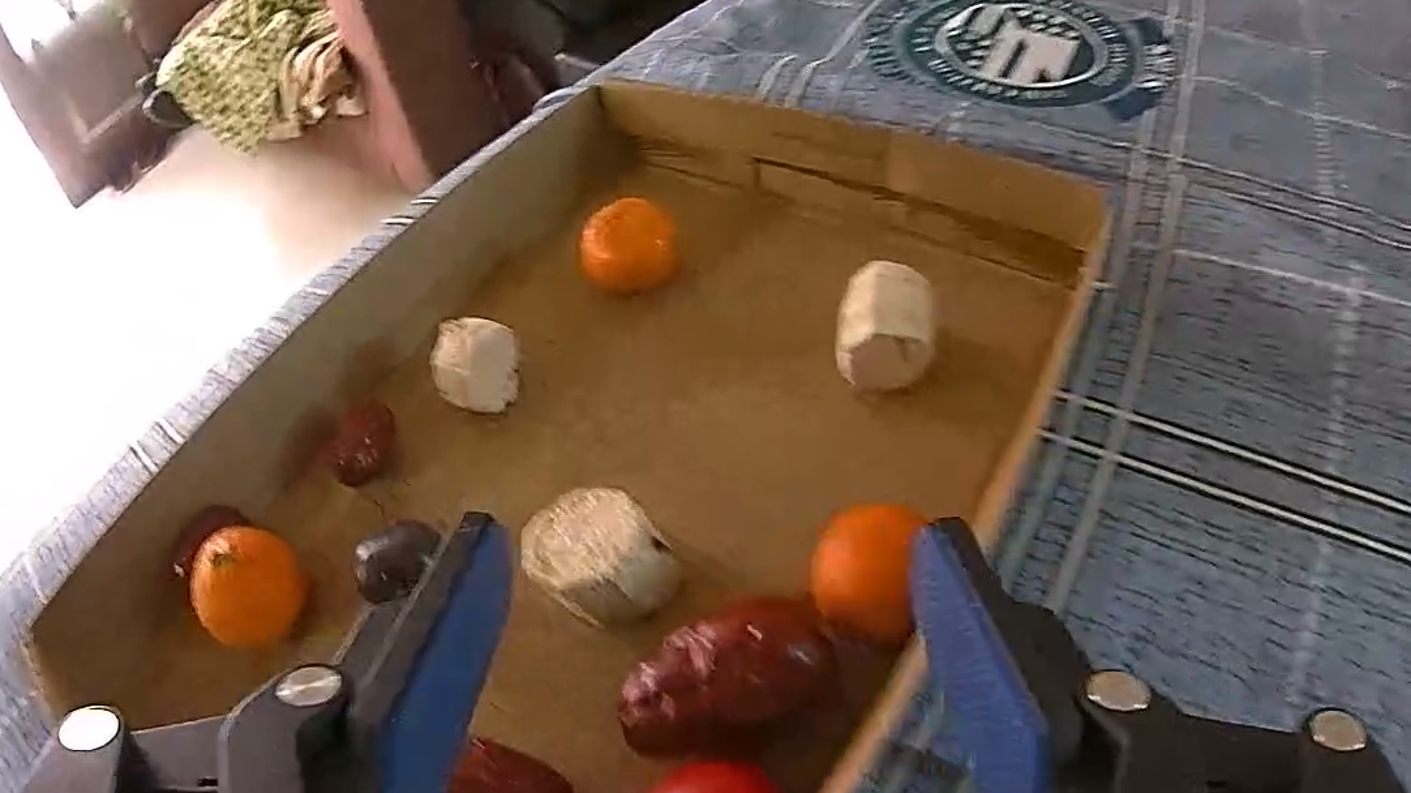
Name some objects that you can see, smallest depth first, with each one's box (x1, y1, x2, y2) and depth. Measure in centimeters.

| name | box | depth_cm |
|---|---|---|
| dried red date | [619, 597, 839, 758] | 14.8 |
| small orange fruit | [810, 505, 927, 646] | 16.1 |
| white vegetable chunk | [519, 488, 682, 626] | 17.7 |
| small orange fruit | [190, 524, 308, 648] | 18.3 |
| dark purple fruit | [353, 519, 442, 605] | 18.7 |
| white vegetable chunk | [836, 260, 936, 393] | 21.0 |
| dried red date | [325, 399, 398, 486] | 22.6 |
| white vegetable chunk | [430, 317, 519, 413] | 22.6 |
| small orange fruit | [579, 197, 679, 293] | 25.6 |

